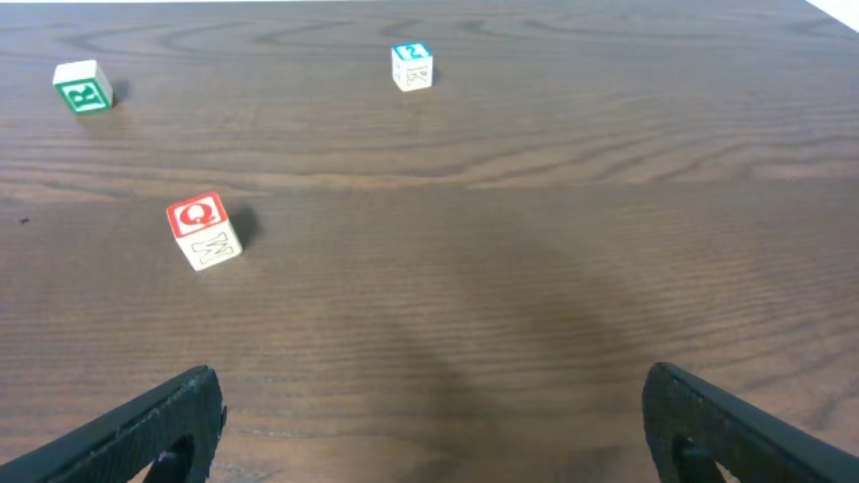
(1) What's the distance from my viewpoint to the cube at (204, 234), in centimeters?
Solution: Approximately 25.3cm.
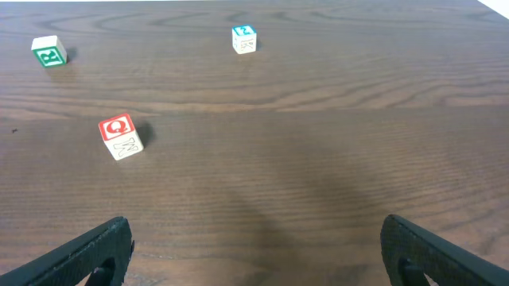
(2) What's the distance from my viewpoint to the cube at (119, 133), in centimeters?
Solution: Approximately 25.1cm.
